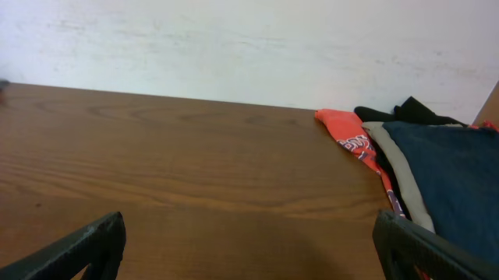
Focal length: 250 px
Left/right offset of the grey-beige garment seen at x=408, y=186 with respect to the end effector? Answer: 8.3 in to the right, approximately.
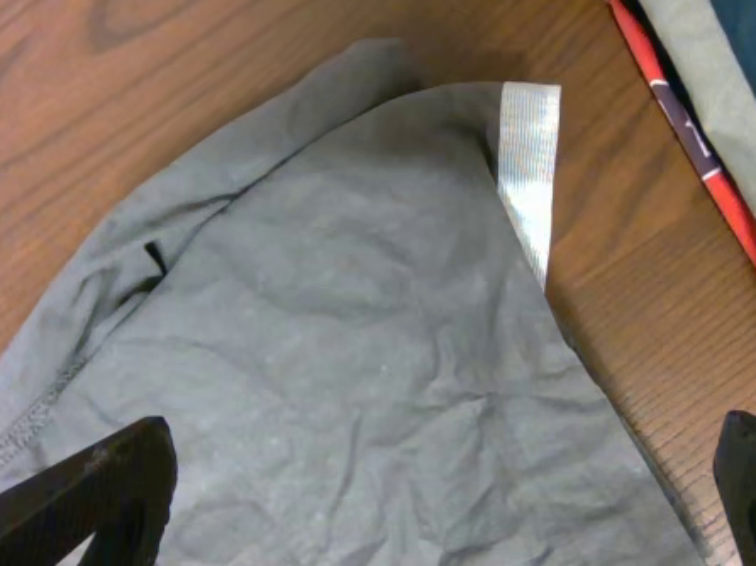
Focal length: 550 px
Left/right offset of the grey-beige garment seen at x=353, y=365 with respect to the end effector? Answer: 1.7 in to the left, approximately.
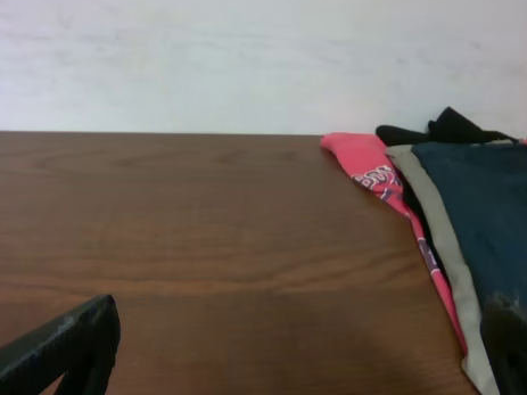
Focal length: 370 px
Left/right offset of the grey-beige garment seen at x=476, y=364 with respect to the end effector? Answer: 4.9 in to the right, approximately.
